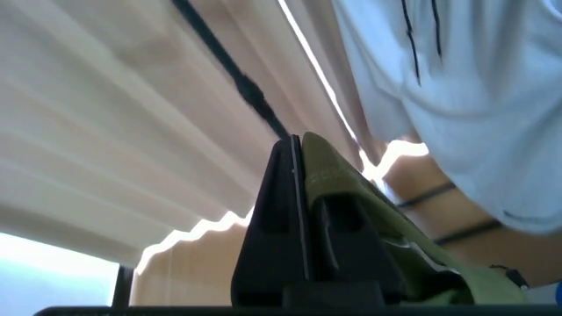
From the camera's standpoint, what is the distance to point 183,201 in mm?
1202

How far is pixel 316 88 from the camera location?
87.4 centimetres

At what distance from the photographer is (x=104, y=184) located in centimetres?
100.7

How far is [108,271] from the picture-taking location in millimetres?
1382

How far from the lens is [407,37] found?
1.425 ft

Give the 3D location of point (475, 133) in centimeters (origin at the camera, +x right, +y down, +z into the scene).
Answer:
(34.7, -4.5, 49.2)

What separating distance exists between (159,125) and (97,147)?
207mm

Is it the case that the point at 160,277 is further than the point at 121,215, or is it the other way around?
the point at 160,277

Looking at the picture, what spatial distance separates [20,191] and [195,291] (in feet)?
2.688

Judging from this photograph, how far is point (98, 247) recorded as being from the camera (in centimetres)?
128.1

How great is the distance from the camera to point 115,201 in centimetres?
109.3

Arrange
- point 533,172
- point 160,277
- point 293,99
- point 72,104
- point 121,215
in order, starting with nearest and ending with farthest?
1. point 533,172
2. point 72,104
3. point 293,99
4. point 121,215
5. point 160,277

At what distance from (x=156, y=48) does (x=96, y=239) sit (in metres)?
0.993

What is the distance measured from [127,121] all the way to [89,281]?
912 millimetres

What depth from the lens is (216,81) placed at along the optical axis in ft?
2.591

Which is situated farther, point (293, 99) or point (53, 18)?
point (293, 99)

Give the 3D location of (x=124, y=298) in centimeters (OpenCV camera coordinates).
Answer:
(-77.4, 71.2, 145.9)

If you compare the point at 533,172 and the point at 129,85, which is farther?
the point at 129,85

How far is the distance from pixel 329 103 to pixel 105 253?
119.9 centimetres

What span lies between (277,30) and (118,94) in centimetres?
44.9

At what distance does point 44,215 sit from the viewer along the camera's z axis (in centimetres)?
105.8

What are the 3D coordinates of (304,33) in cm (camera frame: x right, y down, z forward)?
(7.1, -31.4, 71.1)

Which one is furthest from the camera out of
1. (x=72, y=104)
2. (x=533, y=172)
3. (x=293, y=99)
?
(x=293, y=99)
